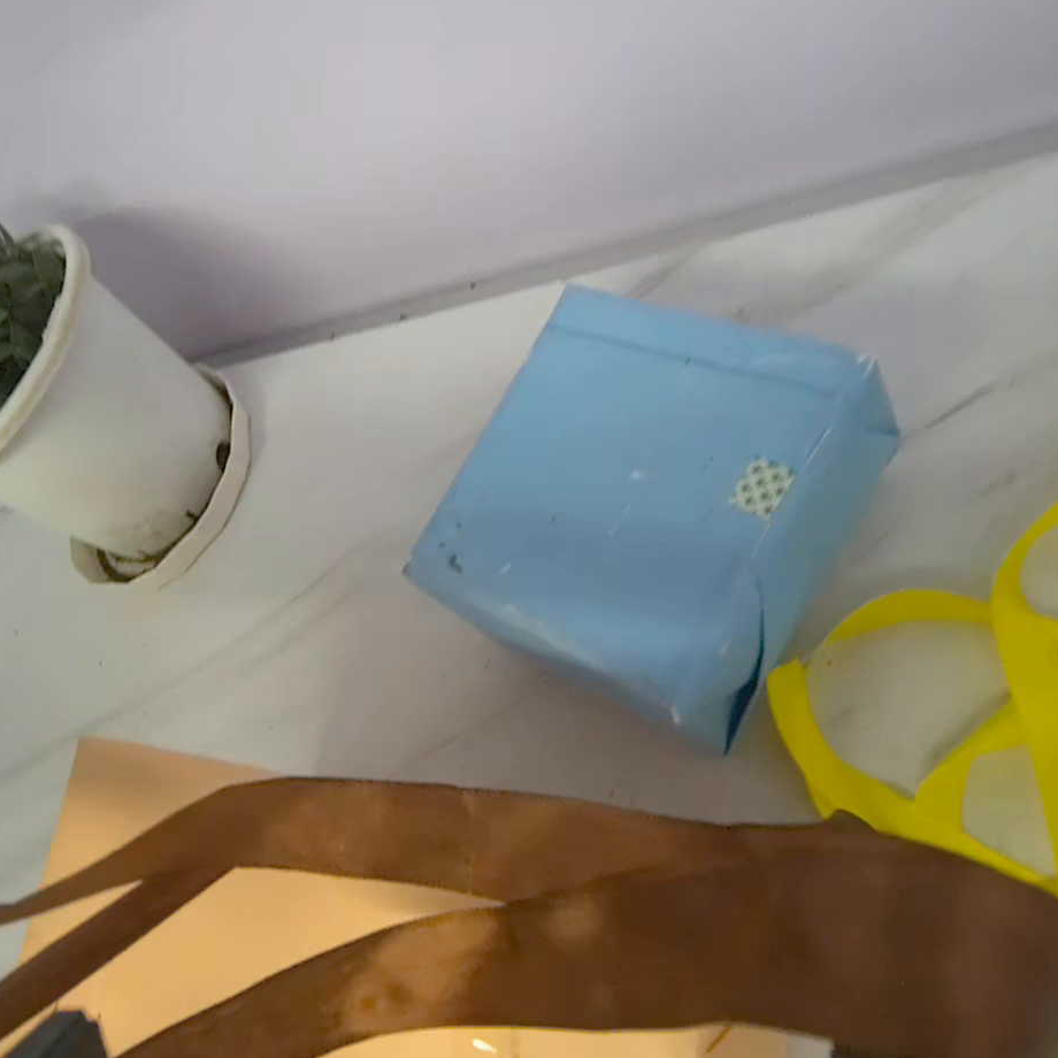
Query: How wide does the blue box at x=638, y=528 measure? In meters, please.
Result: 0.140 meters
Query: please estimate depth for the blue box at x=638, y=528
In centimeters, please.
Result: 27.5 centimeters
